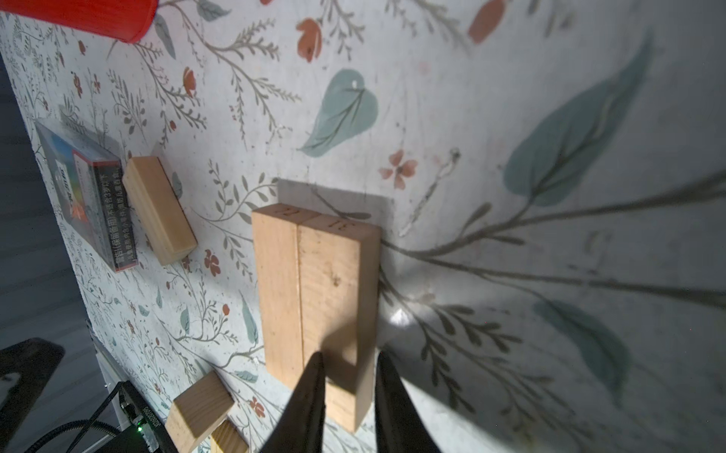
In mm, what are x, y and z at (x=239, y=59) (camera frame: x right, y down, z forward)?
(-45, -61, 102)

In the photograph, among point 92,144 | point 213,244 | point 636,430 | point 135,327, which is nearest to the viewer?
point 636,430

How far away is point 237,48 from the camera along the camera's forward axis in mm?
101

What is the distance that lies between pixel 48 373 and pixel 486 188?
0.20 metres

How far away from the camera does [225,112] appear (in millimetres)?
115

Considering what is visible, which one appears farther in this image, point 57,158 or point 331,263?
point 57,158

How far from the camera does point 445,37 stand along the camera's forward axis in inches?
2.45

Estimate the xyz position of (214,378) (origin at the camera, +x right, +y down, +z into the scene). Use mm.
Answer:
(-102, 112, 193)

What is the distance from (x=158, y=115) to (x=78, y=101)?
0.14 meters

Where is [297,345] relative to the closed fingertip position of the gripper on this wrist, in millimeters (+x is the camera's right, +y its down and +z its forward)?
(-20, -4, 7)

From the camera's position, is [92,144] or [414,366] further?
[92,144]

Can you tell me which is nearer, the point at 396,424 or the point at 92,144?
the point at 396,424

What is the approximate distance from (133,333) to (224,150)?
32.4cm

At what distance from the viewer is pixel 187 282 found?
18.3 cm

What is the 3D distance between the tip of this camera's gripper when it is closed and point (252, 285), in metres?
0.07

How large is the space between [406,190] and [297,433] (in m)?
0.07

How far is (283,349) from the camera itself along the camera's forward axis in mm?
108

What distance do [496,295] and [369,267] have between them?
3.7 cm

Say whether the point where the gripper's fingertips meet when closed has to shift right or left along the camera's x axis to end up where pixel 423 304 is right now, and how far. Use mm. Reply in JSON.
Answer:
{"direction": "right", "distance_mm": 25}

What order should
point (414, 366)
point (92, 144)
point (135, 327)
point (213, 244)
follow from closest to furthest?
1. point (414, 366)
2. point (213, 244)
3. point (92, 144)
4. point (135, 327)

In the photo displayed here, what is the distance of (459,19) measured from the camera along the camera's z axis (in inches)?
2.36

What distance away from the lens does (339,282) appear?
0.08 metres

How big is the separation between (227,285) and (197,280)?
1.48 inches

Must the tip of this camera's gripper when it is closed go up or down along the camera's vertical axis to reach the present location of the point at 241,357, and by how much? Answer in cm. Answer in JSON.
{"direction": "down", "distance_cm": 3.3}

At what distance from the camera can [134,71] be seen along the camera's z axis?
15.2 centimetres

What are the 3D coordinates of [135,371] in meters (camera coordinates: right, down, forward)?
(-0.302, 0.199, 0.359)

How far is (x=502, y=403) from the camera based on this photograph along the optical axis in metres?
0.08
